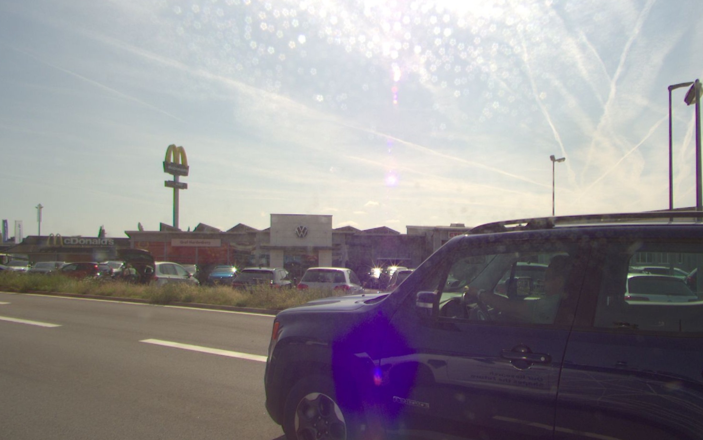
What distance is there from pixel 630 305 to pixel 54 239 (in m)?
60.2

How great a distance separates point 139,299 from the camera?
47.8 ft

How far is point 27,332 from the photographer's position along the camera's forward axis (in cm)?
912

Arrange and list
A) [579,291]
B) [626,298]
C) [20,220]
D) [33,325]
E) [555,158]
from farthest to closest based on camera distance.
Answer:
[20,220]
[555,158]
[33,325]
[579,291]
[626,298]

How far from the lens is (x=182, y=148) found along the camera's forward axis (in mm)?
53807

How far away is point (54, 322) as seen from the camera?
411 inches

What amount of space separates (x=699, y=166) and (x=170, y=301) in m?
12.9

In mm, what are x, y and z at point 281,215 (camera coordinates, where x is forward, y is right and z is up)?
(34013, -4978, 279)

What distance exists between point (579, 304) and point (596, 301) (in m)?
0.08

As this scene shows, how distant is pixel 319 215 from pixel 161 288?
19.7 m

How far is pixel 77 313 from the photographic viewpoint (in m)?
11.9

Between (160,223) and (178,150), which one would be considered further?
(178,150)

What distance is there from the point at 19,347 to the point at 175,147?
4877cm

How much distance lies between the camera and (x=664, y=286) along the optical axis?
2090 millimetres

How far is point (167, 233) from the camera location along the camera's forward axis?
36.6 metres

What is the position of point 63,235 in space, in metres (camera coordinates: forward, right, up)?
(52.77, -31.15, -1.69)

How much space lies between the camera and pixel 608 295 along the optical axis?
2200 millimetres

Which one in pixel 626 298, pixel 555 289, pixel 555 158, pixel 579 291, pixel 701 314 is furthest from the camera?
pixel 555 158

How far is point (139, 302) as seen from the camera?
46.5 ft

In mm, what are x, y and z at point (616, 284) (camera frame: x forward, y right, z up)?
(2209, 1305, -305)

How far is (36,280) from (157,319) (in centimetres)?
1134

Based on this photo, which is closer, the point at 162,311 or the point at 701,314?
the point at 701,314
